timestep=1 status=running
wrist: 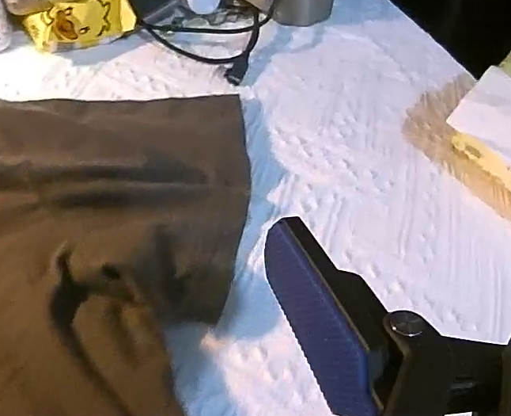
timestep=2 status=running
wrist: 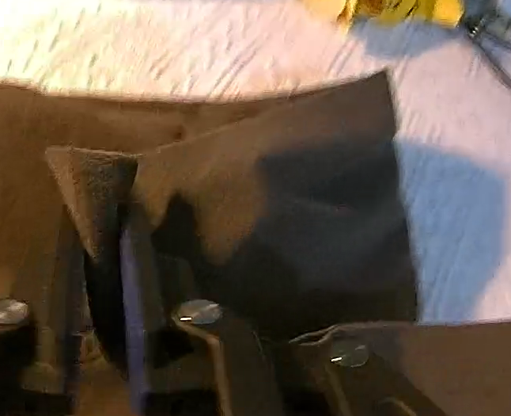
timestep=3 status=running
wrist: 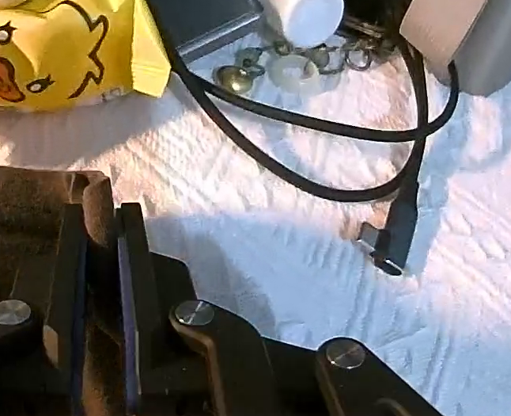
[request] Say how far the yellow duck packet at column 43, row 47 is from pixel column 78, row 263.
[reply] Taking depth into account, the yellow duck packet at column 43, row 47 and pixel column 78, row 263 are 85 millimetres apart.
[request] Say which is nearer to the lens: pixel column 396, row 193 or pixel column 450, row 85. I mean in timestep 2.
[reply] Of pixel column 396, row 193 and pixel column 450, row 85, nearest the camera position is pixel column 396, row 193.
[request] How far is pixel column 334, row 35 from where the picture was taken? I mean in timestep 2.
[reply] Pixel column 334, row 35 appears at a camera distance of 262 millimetres.
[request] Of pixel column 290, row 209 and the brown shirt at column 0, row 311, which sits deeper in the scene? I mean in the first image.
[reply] Between the brown shirt at column 0, row 311 and pixel column 290, row 209, the one that lies farther from the camera is pixel column 290, row 209.
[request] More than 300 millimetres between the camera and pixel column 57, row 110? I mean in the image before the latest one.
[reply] No.
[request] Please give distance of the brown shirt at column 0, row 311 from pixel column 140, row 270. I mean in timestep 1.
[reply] A string stretched from the brown shirt at column 0, row 311 to pixel column 140, row 270 would measure 73 millimetres.
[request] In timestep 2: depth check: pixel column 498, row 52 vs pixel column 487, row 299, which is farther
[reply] Looking at pixel column 498, row 52 and pixel column 487, row 299, the one further back is pixel column 498, row 52.
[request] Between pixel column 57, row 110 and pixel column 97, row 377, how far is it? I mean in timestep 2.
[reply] The distance separating pixel column 97, row 377 and pixel column 57, row 110 is roughly 102 millimetres.
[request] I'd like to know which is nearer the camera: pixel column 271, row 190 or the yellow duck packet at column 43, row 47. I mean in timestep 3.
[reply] In the comparison between pixel column 271, row 190 and the yellow duck packet at column 43, row 47, the closer to the camera is the yellow duck packet at column 43, row 47.
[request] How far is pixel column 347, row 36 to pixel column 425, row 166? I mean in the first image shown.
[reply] The direct distance between pixel column 347, row 36 and pixel column 425, row 166 works out to 159 millimetres.
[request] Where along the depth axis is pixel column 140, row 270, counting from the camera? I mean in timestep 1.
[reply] The distance from the camera to pixel column 140, row 270 is 227 millimetres.
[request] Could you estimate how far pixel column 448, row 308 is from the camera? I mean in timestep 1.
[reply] The image puts pixel column 448, row 308 at a depth of 252 millimetres.
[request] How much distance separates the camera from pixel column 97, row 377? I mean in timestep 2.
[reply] The estimated depth of pixel column 97, row 377 from the camera is 151 millimetres.
